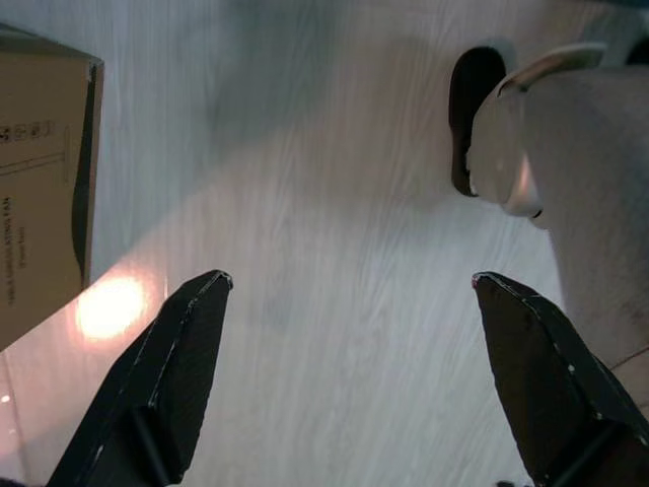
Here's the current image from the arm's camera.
<question>How far does the camera sit from the cardboard box at (41, 172)?</question>
<answer>0.525 m</answer>
<question>How far does the camera sit from the spot at pixel (31, 268)?</question>
<answer>0.573 m</answer>
<question>How far does the camera sit from the spot at pixel (92, 279)?</question>
<answer>0.721 m</answer>
<question>How far does the camera sit from the spot at pixel (387, 469)?</question>
<answer>0.829 m</answer>
<question>How far does the camera sit from the spot at pixel (155, 139)?</question>
<answer>0.597 m</answer>
<question>How far does the camera sit from the spot at pixel (107, 333)?</question>
<answer>0.763 m</answer>
<question>The spot at pixel (437, 312) and the spot at pixel (188, 51): which of them is farther from the lens?</question>
<answer>the spot at pixel (437, 312)</answer>
